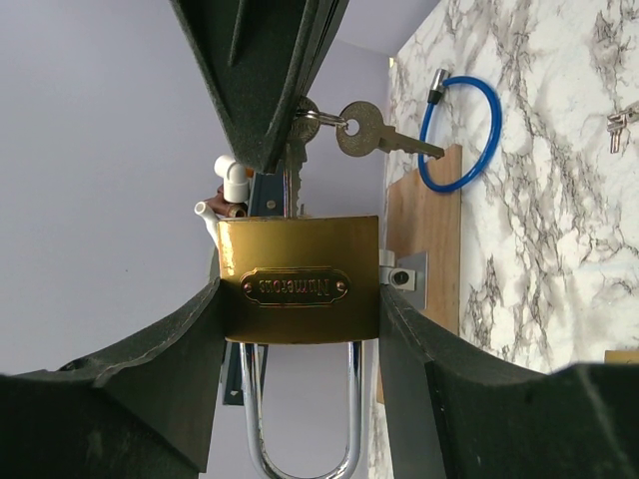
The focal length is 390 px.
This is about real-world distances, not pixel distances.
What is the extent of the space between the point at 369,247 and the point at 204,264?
25.58 inches

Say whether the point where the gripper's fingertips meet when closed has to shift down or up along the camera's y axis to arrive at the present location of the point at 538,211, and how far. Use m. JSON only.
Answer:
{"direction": "up", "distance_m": 0.060}

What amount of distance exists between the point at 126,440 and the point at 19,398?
0.087ft

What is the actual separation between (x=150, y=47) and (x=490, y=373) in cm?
91.6

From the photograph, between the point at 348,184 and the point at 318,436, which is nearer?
the point at 318,436

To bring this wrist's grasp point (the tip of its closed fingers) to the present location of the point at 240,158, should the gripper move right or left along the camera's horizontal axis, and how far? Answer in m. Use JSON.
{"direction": "left", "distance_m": 0.022}

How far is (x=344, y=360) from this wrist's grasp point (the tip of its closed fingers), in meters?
0.692

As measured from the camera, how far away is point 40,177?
678 millimetres

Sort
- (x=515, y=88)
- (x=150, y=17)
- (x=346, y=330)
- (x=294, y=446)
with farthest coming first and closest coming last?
(x=150, y=17)
(x=294, y=446)
(x=515, y=88)
(x=346, y=330)

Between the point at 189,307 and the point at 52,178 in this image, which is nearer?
the point at 189,307

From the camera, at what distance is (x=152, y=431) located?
0.075 meters

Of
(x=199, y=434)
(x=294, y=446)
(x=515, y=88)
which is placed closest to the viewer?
(x=199, y=434)

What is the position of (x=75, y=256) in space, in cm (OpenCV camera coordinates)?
(-42.8, 2.2, 67.1)

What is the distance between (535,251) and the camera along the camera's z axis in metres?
0.472

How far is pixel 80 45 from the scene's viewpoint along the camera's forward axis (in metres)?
0.745

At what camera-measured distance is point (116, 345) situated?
0.087 m

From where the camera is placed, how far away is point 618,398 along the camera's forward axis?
0.105 feet

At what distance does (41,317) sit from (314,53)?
2.334 feet

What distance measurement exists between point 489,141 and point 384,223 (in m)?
0.324

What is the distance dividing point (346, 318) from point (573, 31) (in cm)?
53.1

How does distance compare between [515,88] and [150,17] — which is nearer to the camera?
[515,88]

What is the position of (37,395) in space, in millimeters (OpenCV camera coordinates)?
(-33, 18, 45)

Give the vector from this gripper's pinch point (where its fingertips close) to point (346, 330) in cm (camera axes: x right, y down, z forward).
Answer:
(1.5, 1.2, -1.2)

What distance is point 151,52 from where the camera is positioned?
785 millimetres

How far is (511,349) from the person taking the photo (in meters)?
0.480

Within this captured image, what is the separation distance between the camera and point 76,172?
0.698 meters

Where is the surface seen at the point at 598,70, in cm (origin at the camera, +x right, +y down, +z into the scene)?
(30.8, -19.4, 43.1)
